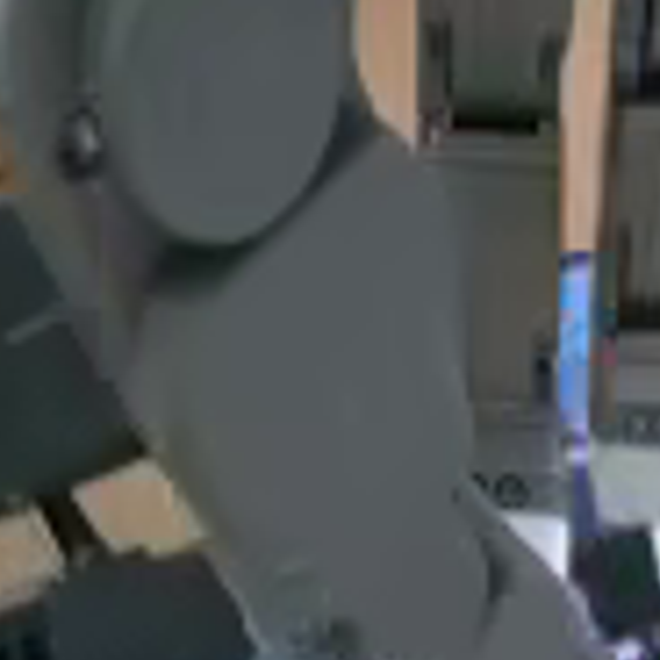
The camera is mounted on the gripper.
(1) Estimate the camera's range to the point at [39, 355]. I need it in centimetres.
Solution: 120.8 centimetres
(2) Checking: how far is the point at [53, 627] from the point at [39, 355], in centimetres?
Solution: 29.5 centimetres
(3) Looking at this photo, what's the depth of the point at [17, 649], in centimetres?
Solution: 101.4 centimetres
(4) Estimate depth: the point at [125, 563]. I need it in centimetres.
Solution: 110.4 centimetres
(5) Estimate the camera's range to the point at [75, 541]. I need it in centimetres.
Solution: 125.0 centimetres
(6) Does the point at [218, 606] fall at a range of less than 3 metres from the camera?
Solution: Yes
